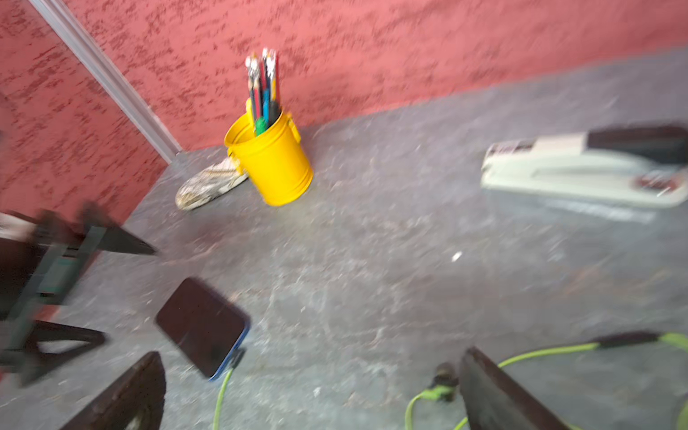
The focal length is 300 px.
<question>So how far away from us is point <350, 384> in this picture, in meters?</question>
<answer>0.280</answer>
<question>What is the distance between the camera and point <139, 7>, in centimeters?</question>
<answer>49.5</answer>
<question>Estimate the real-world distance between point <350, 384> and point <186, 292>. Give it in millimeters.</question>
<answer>262</answer>
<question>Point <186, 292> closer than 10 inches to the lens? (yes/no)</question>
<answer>no</answer>
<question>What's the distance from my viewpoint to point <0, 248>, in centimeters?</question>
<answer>18.9</answer>
